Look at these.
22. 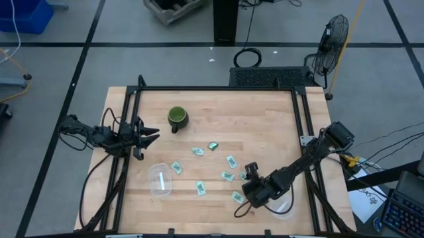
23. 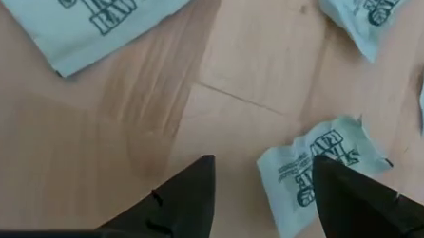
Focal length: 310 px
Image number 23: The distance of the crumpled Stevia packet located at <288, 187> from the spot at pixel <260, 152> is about 19 mm.
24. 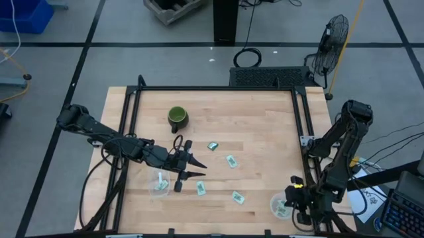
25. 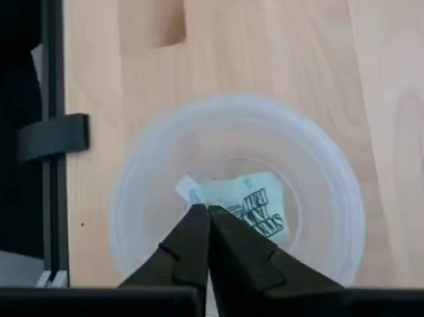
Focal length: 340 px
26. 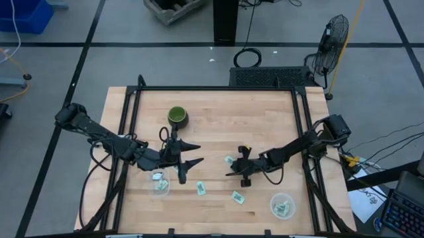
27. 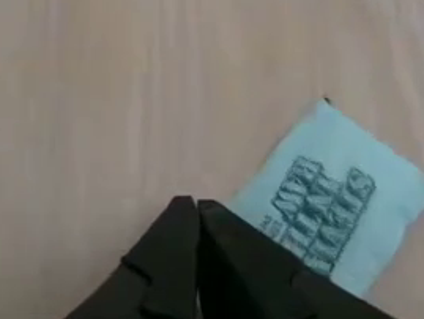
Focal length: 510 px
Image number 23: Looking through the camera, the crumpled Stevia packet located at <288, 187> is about 120 mm away.
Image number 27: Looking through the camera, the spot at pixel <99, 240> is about 101 mm away.
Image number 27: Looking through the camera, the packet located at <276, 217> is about 115 mm away.
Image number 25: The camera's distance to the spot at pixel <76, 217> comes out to 214 mm.
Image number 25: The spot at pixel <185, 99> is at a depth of 209 mm.
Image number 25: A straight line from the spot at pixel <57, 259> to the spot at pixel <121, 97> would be 115 mm long.
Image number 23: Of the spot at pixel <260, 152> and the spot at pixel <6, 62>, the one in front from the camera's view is the spot at pixel <6, 62>.
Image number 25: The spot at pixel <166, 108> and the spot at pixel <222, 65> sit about 43 mm from each other.
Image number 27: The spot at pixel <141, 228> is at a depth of 105 mm.
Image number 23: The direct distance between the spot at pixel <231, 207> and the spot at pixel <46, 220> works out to 60 mm.
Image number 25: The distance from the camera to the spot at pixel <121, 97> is 218 mm.
